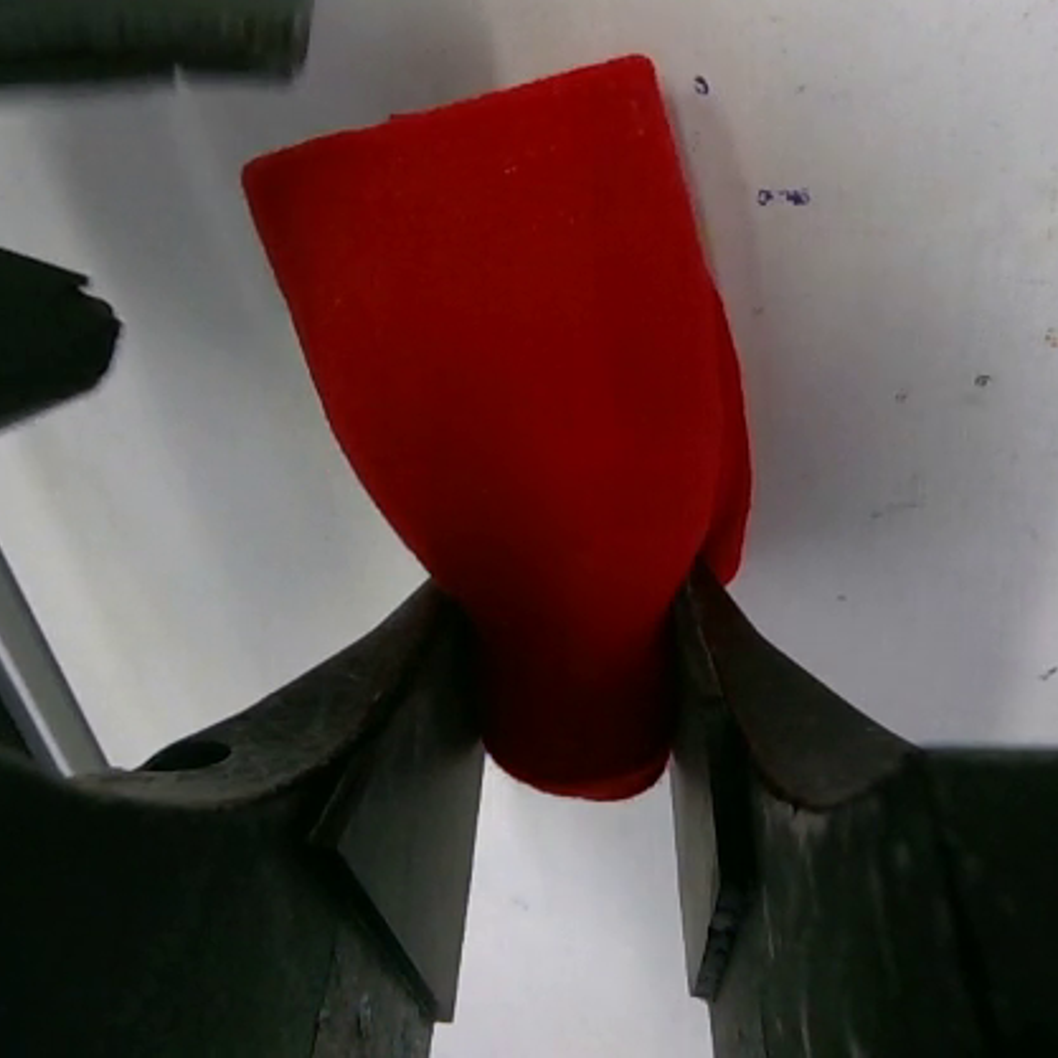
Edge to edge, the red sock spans 1.9 inches.
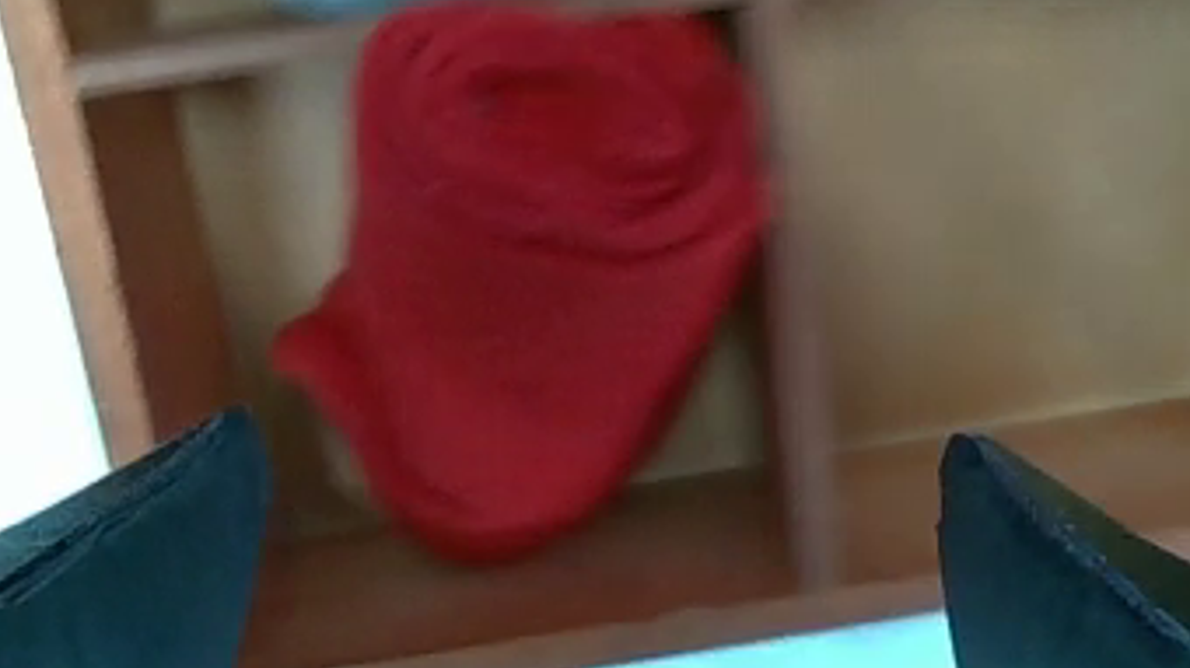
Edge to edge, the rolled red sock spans 2.0 inches.
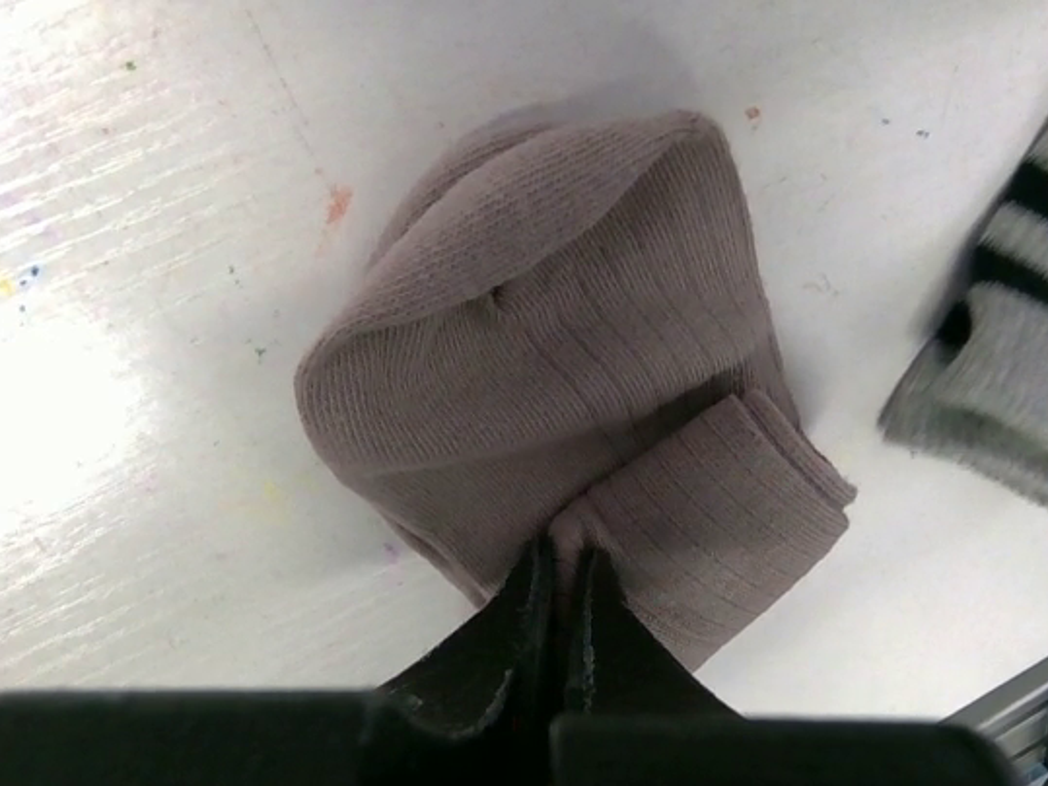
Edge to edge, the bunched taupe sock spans 4.0 inches.
